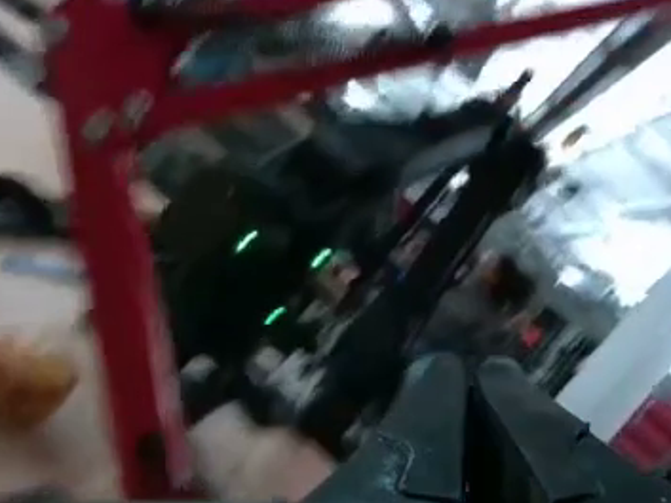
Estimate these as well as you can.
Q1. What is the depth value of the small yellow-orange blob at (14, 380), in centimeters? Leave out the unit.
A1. 39.1

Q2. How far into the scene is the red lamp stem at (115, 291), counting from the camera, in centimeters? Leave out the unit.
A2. 22.2

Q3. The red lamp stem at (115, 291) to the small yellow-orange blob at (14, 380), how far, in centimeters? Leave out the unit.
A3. 21.5

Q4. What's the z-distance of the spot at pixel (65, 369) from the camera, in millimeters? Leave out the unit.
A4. 427

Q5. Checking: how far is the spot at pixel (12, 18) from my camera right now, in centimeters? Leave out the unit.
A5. 225.8

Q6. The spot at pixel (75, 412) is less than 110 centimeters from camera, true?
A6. Yep.

